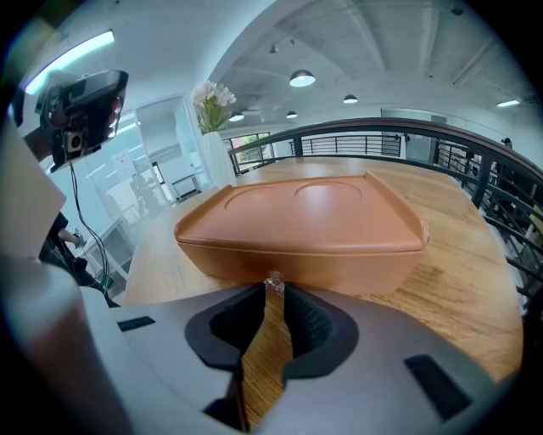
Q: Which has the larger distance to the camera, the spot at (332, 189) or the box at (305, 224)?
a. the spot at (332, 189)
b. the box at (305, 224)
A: a
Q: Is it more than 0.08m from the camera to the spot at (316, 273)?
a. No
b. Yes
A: b
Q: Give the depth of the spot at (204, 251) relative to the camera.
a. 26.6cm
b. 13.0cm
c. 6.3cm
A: b
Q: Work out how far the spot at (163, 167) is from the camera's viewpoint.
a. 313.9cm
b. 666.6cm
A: a
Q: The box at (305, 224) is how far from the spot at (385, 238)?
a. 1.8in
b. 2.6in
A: b
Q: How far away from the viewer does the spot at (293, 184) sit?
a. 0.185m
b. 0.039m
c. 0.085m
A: a
